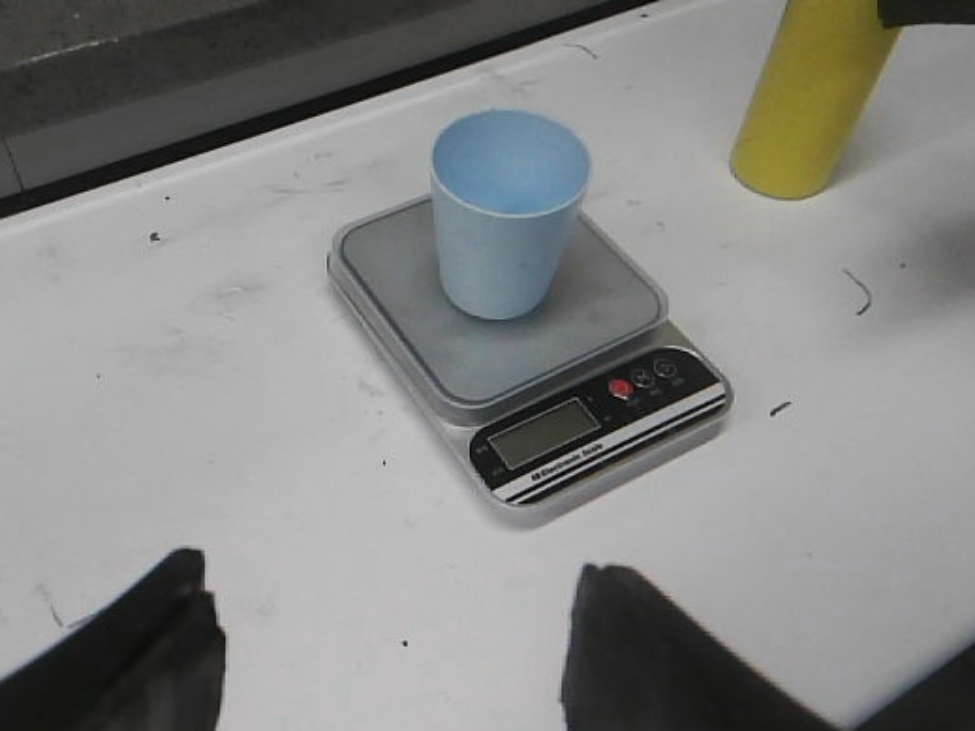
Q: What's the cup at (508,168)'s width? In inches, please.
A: around 2.6 in
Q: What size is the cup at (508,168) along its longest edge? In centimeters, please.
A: around 9.9 cm
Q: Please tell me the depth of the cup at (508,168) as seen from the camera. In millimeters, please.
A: around 463 mm
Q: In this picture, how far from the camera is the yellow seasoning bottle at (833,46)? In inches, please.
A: around 20.1 in
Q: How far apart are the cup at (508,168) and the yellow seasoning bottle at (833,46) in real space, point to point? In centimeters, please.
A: around 20.4 cm
